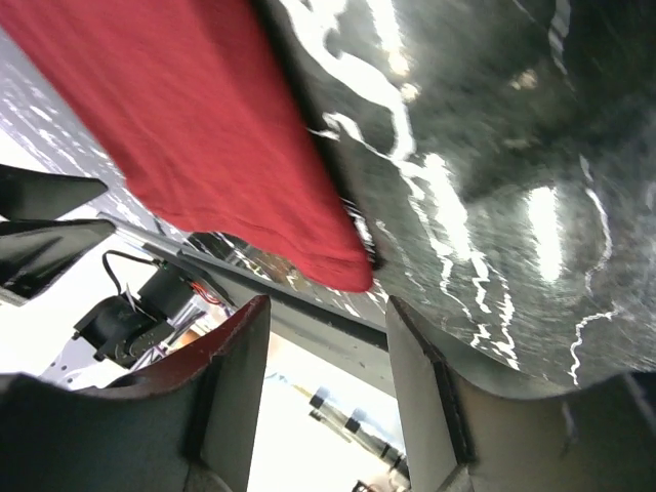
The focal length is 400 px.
The straight-line distance between the gripper tips and the maroon fabric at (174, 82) is 10.8 centimetres.
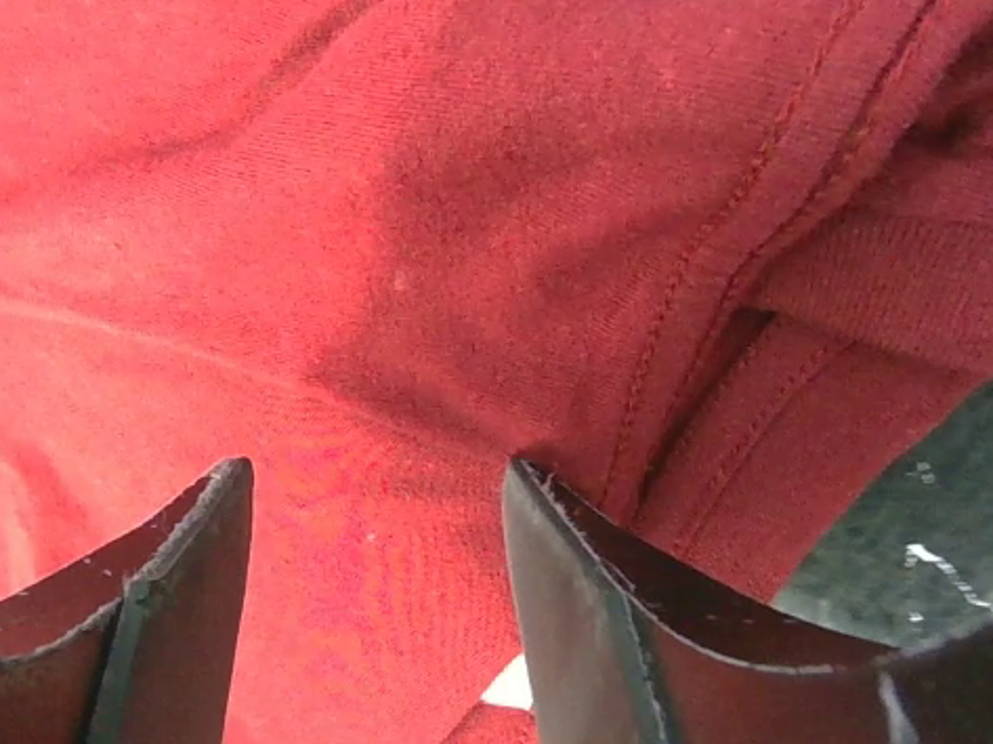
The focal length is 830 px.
The straight-line distance between the gripper tips and the cloth at (91, 213) is 8.6 centimetres.
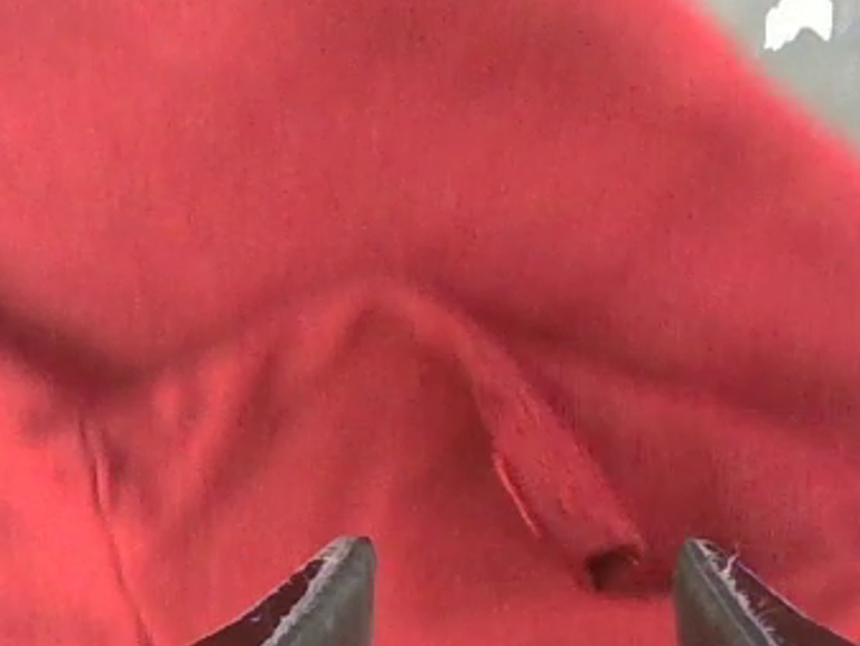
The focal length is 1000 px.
The straight-line distance between the gripper tips and the cloth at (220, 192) is 7.5 centimetres.
